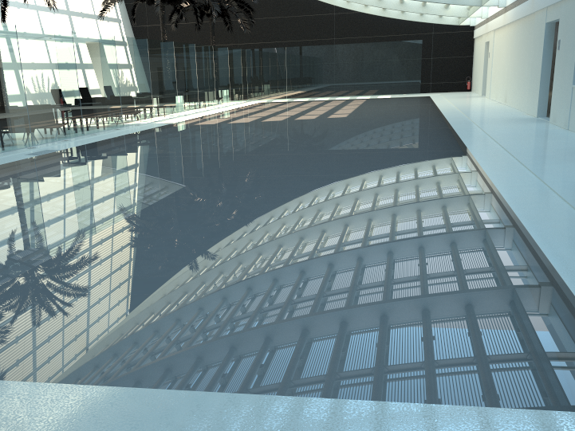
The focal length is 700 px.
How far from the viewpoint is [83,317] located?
171 inches

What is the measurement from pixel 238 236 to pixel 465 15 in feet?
92.5

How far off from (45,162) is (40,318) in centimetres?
976

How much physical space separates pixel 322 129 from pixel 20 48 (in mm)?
7520

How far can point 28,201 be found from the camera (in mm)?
8975

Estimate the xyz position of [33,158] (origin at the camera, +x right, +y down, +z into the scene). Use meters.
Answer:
(-5.21, -1.17, 14.31)

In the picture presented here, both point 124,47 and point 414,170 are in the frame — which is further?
point 124,47

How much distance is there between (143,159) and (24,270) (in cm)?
785

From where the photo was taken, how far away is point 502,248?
229 inches

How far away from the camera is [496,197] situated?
26.6ft

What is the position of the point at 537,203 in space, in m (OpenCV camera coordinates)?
(2.62, -0.11, 7.57)

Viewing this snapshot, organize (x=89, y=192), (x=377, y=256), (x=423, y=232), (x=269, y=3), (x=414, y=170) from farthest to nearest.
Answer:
(x=269, y=3), (x=414, y=170), (x=89, y=192), (x=423, y=232), (x=377, y=256)

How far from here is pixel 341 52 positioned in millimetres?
38425

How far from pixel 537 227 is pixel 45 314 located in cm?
439

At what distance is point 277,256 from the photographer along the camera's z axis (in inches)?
227

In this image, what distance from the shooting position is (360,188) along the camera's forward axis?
356 inches

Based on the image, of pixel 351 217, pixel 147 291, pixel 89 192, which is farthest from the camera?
pixel 89 192

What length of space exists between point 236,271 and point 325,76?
1354 inches

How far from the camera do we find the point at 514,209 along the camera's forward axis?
24.2ft

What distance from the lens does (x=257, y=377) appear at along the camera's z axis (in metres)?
3.39

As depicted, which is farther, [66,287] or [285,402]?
[66,287]

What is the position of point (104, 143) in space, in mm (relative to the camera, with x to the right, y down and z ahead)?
(-4459, -1754, 17189)

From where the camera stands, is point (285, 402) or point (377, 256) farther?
point (377, 256)
